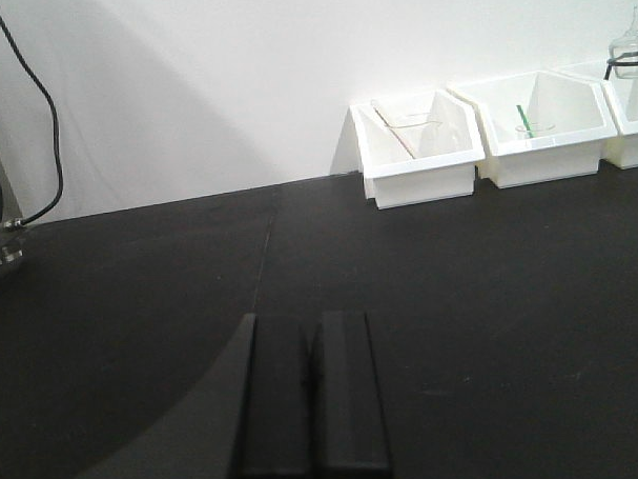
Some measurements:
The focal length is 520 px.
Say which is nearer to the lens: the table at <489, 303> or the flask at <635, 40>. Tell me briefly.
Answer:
the table
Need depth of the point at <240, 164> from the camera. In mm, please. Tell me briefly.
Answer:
Looks like 887 millimeters.
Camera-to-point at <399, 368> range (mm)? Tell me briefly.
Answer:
Somewhere near 398 millimeters.
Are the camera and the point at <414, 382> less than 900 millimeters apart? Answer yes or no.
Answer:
Yes
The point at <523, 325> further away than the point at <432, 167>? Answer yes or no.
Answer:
No
